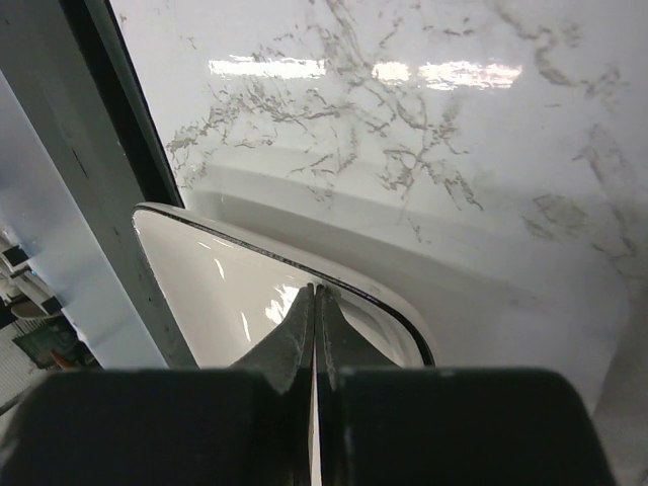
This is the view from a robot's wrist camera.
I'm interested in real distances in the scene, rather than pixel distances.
the spot at (78, 458)–the spot at (361, 305) distance: 102 millimeters
camera proximity the spot at (78, 458) vs the spot at (399, 334): the spot at (78, 458)
the spot at (479, 75) depth (from camera): 86 millimeters
the spot at (151, 295) depth from viewpoint: 318 millimeters
the spot at (270, 91) camera distance: 127 millimeters
measured distance the spot at (80, 181) to the spot at (399, 334): 259 millimeters
range to the spot at (361, 305): 127 millimeters
camera depth of the spot at (80, 181): 276 millimeters
